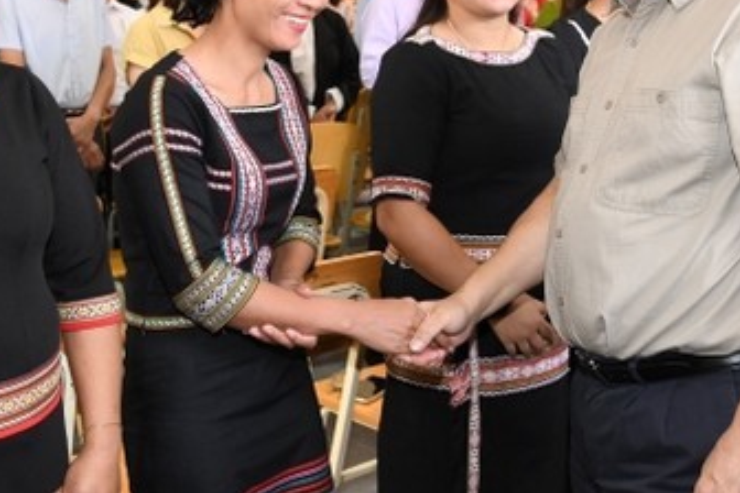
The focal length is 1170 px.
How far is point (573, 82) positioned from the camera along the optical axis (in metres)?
2.41

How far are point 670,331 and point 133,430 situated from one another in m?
0.85

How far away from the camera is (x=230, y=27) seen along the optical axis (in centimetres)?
185

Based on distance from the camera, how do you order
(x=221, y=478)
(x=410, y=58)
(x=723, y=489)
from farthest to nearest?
(x=410, y=58)
(x=221, y=478)
(x=723, y=489)

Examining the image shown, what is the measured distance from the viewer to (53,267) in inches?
64.4

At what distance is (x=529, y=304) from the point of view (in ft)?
7.47

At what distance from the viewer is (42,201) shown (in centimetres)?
152

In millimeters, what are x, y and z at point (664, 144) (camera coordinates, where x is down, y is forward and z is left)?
(-134, 1562, -377)

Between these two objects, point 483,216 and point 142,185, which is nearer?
point 142,185

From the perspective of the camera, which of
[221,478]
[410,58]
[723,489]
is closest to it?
[723,489]

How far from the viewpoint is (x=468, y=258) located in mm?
2212

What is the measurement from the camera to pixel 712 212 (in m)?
1.56

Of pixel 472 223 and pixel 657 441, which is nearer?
pixel 657 441

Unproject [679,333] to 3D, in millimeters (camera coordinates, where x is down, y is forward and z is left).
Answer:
(111, 1585, -399)

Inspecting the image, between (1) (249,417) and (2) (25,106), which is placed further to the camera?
(1) (249,417)

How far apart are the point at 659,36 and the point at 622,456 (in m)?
0.58

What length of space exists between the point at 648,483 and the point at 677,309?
0.25 meters

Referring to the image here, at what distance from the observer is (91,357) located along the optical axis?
168cm

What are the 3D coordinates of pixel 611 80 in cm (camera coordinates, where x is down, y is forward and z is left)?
(-24, 169, -34)

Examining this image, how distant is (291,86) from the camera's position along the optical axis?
6.54ft

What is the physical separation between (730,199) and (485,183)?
756 millimetres

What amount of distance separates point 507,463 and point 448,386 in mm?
211

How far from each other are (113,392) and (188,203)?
0.30 meters
